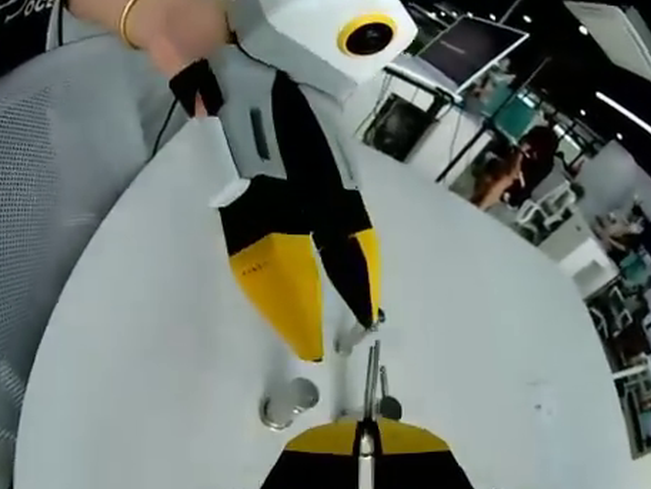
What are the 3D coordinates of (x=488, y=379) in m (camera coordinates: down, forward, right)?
(0.162, 0.308, 0.201)

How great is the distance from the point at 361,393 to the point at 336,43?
0.249 m

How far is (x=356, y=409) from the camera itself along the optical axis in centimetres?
22.0

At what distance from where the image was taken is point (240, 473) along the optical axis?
0.504 feet

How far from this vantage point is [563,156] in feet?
13.765

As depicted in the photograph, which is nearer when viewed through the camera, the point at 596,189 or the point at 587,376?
the point at 587,376

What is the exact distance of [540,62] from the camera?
118.1 centimetres

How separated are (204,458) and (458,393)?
259mm

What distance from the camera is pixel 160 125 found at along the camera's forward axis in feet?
1.046

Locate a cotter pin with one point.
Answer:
(371, 372)

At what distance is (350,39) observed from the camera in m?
0.112

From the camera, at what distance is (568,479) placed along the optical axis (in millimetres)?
237

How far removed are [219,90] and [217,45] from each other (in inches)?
1.42

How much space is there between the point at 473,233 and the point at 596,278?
346.0 centimetres

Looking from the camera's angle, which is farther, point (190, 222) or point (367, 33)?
point (190, 222)

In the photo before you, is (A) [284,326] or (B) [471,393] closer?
(A) [284,326]

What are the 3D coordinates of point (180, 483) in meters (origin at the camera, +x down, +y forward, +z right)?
(0.146, 0.132, -0.099)

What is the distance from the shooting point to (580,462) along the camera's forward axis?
10.52 inches
